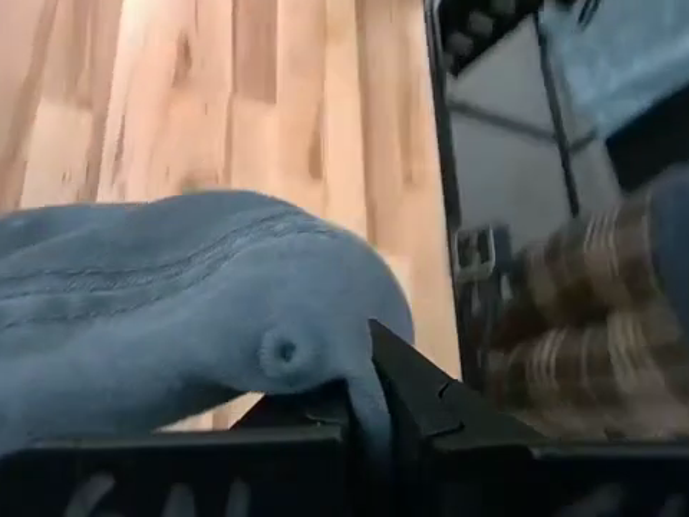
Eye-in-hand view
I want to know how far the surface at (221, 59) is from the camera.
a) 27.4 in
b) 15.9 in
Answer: b
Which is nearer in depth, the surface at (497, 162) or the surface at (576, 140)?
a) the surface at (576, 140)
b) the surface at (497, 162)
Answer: b
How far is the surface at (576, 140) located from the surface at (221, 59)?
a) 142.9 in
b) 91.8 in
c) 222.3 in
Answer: b
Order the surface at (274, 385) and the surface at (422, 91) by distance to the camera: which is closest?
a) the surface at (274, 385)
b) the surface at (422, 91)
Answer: a
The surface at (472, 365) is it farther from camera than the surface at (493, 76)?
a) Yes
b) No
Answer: b
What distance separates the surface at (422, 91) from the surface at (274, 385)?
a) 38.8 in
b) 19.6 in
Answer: b
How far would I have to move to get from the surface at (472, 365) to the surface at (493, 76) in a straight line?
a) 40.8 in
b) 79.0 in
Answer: b
